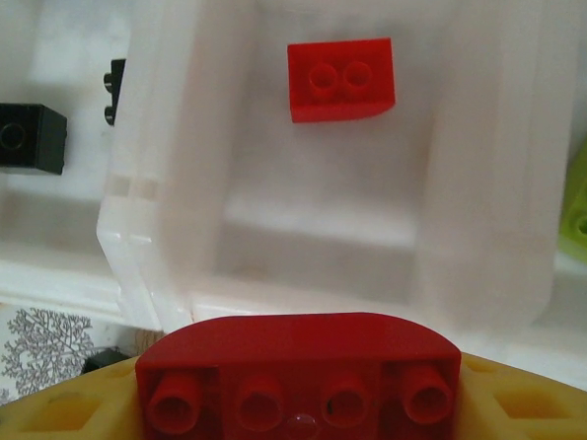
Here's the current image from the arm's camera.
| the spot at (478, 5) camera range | 0.150 m. |
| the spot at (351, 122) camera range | 0.198 m. |
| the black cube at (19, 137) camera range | 0.185 m. |
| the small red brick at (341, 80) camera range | 0.176 m. |
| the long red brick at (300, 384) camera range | 0.069 m. |
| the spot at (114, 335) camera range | 0.199 m. |
